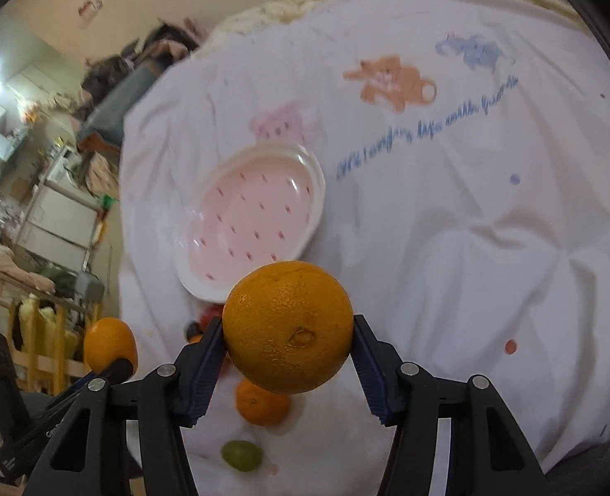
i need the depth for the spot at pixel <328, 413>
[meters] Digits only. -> 0.158
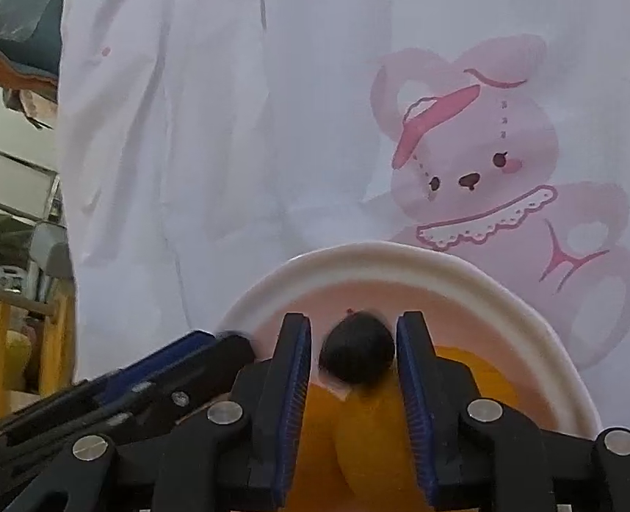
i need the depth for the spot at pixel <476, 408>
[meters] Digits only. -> 0.079
